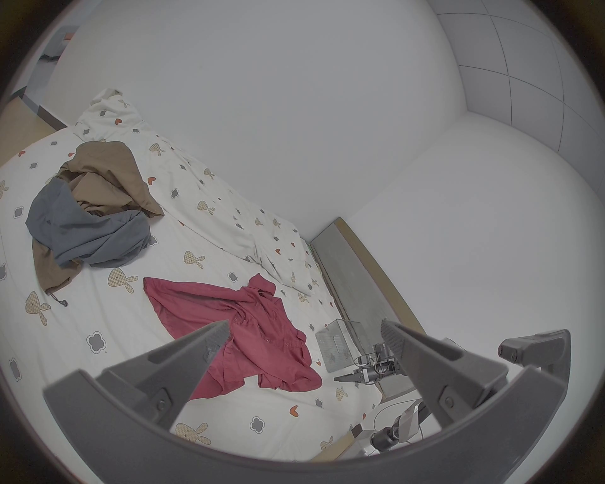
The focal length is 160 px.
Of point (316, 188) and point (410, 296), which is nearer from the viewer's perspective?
point (410, 296)

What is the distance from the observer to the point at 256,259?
31.31 inches

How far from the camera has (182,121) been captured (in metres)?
0.69

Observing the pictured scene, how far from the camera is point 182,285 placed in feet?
1.30

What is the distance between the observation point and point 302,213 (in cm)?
143.2

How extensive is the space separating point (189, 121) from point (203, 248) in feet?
2.58

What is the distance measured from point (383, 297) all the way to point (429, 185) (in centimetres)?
111.1

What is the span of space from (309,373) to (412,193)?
1.59 metres

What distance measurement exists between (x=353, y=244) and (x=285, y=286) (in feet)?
2.54

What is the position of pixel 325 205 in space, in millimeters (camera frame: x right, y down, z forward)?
(209, -337, 1455)

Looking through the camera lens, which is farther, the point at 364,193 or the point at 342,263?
the point at 364,193

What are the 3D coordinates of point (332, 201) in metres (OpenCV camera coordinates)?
(0.276, -0.373, 1.452)

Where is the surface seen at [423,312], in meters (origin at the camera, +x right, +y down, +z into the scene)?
(0.822, 0.470, 0.895)

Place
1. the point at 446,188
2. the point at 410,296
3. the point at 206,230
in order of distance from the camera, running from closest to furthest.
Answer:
1. the point at 206,230
2. the point at 410,296
3. the point at 446,188

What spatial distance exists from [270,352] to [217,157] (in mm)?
1090

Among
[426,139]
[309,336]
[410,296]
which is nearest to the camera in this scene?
[309,336]

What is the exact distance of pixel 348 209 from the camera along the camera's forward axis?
157.9 centimetres

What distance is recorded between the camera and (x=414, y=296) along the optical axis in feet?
3.21

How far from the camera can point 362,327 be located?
2.833ft

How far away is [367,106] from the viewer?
3.077 ft

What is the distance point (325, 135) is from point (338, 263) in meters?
1.01

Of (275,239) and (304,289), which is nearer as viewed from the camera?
(304,289)

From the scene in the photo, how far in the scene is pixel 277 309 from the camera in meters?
0.64
